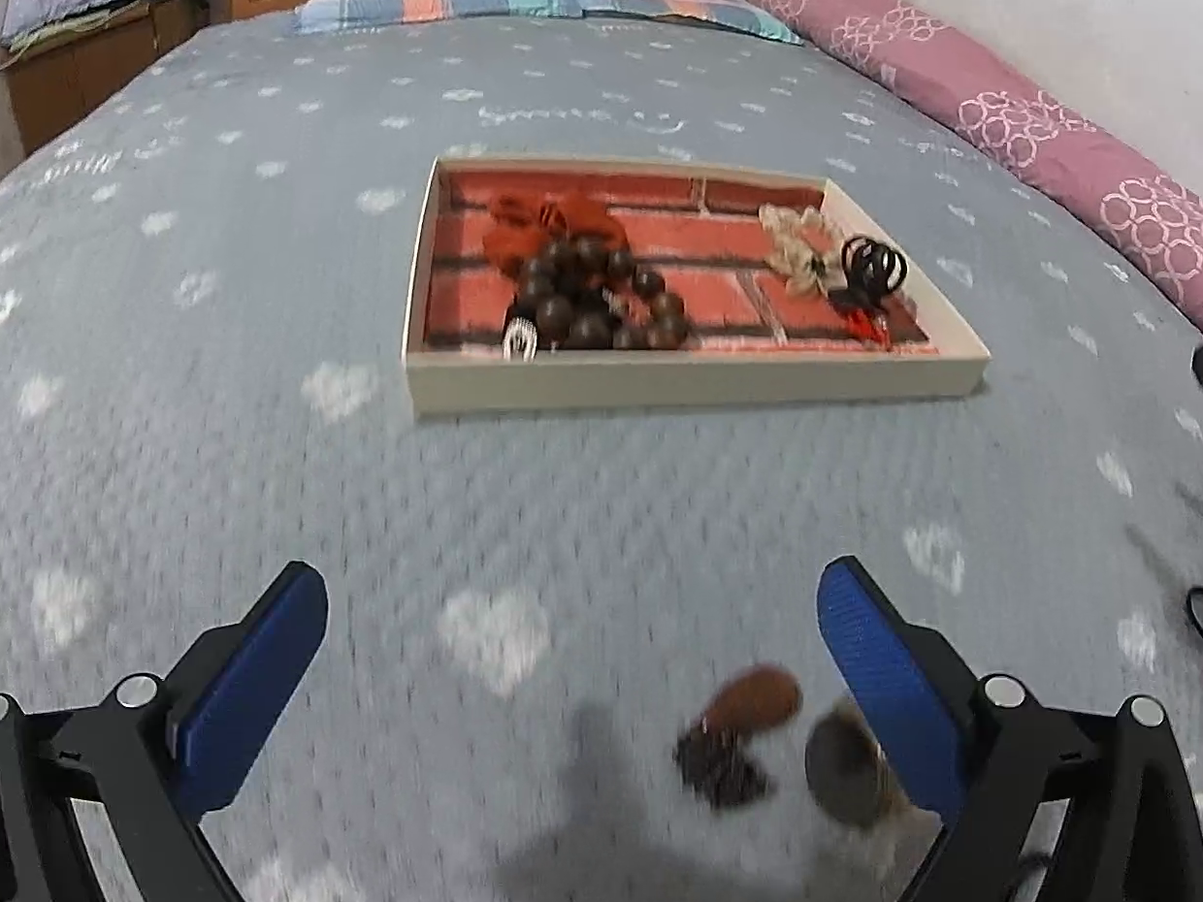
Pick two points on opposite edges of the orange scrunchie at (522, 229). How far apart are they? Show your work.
True size ~ 7.8 cm
Opposite edges: (482, 244), (608, 210)
Size in the image = sqrt((608 - 482)**2 + (244 - 210)**2) = 131 px
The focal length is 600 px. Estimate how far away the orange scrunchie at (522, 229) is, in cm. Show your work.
Distance from the camera = focal length * true size / size in the image = 600 * 7.8 / 131 = 35.7 cm
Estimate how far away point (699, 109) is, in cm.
70.1
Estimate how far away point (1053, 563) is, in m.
0.228
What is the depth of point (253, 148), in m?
0.529
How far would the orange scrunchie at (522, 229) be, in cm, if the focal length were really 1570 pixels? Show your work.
Distance from the camera = focal length * true size / size in the image = 1570 * 7.8 / 131 = 93.5 cm
